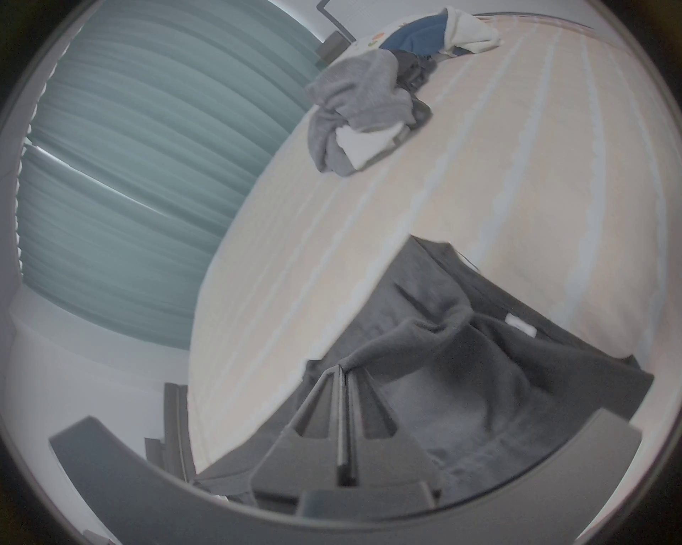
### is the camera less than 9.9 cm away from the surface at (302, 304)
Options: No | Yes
No

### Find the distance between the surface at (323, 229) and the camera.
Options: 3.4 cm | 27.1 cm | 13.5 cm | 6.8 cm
27.1 cm

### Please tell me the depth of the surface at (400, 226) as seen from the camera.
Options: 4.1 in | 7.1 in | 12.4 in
7.1 in

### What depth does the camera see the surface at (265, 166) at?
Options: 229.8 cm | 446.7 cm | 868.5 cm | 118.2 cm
118.2 cm

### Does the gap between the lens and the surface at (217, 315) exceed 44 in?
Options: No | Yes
No

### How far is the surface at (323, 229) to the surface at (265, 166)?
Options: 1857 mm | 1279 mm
1279 mm

